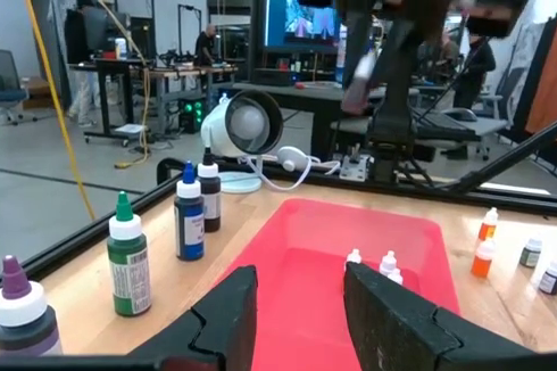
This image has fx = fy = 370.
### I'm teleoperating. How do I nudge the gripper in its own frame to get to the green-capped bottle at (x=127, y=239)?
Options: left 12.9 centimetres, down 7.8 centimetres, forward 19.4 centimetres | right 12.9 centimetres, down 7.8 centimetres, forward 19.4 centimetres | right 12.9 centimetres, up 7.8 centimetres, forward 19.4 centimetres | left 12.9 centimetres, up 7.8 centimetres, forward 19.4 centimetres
left 12.9 centimetres, down 7.8 centimetres, forward 19.4 centimetres

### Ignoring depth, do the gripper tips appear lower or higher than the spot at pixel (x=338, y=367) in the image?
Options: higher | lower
higher

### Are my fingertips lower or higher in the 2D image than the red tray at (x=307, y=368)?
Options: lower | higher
higher

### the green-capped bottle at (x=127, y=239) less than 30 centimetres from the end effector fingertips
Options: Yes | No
Yes

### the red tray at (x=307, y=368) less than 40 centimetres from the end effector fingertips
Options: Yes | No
Yes

